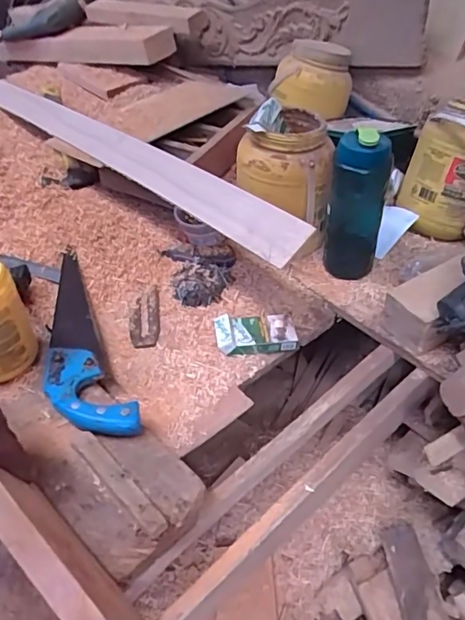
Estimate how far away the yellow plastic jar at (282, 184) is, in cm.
84.1
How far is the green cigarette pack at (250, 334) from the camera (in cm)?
74.7
